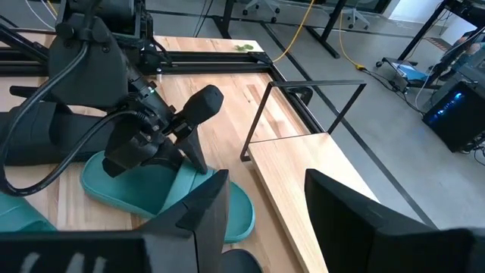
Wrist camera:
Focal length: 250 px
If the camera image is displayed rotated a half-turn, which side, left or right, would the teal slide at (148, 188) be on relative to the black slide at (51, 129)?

Left.

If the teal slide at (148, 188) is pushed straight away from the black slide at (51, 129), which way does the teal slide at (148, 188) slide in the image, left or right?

Right.

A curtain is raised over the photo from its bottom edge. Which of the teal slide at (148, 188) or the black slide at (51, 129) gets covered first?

The teal slide.

